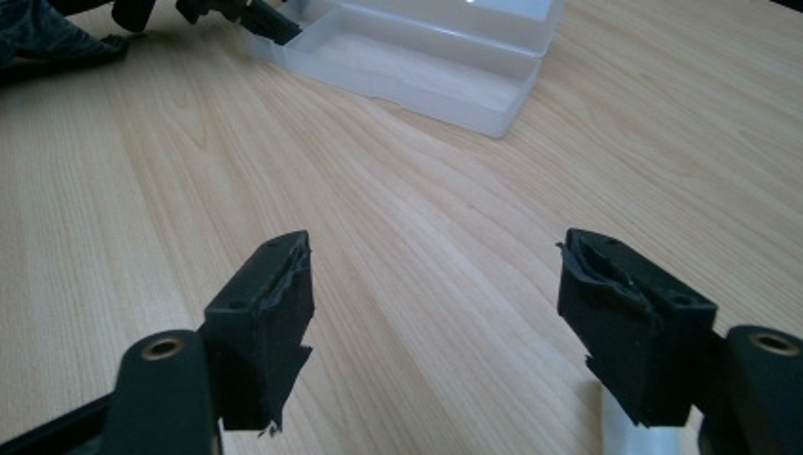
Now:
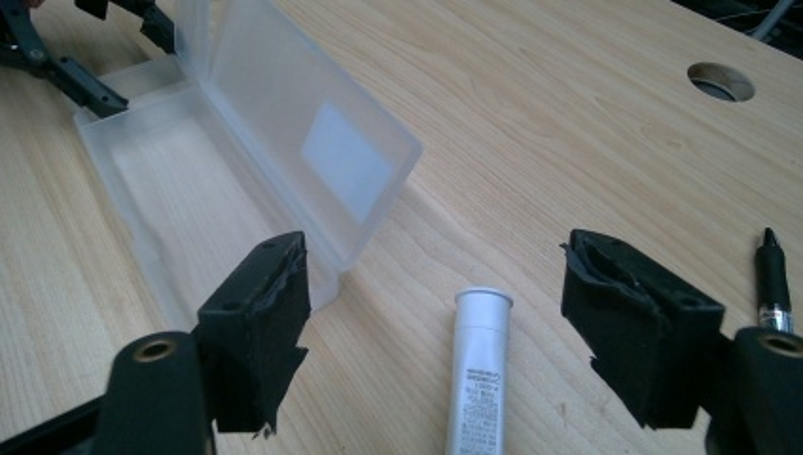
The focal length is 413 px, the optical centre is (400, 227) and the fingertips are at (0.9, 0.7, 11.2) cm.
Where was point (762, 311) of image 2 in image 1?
out of view
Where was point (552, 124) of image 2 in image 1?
[689, 161]
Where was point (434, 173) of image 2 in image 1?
[556, 213]
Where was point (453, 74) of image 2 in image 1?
[568, 102]
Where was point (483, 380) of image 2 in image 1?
out of view
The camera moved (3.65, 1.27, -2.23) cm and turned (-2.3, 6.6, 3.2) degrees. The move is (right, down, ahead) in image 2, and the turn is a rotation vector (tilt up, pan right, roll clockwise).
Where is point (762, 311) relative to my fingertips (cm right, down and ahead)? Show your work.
Same point in image 1: out of view, so can't triangulate
Estimated depth ≈ 20.5 cm
Right of the camera ≈ 18.2 cm
Down from the camera ≈ 4.2 cm
From the fingertips = (right, down, depth) − fingertips = (18.2, 4.2, 20.5) − (0.9, 0.7, 11.2) = (17.3, 3.5, 9.3) cm
Between the fingers? no
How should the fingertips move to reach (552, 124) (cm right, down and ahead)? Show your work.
Same point in image 1: (689, 161)
Lens distortion: small
With the camera's turn undone = (689, 161) rotated by (2.3, -6.6, -3.2) degrees = (621, 135)
Parallax in x = 621 − 552 = 69 px
Pixels from centre = 621 − 400 = 221 px
Depth = (focal length × move right − pixels from centre × move ahead) / parallax = (413 × 3.65 − 221 × (-2.23)) / 69 = (1507.45 − (-492.83)) / 69 = 2000.28 / 69 = 29.0 cm
Right of the camera = (x − centre x) × depth / focal length = (552 − 400) × 29.0 / 413 = 10.7 cm
Down from the camera = (y − centre y) × depth / focal length = (124 − 227) × 29.0 / 413 = -7.2 cm
From the fingertips = (right, down, depth) − fingertips = (10.7, -7.2, 29.0) − (0.9, 0.7, 11.2) = (9.8, -7.9, 17.8) cm
Between the fingers? no
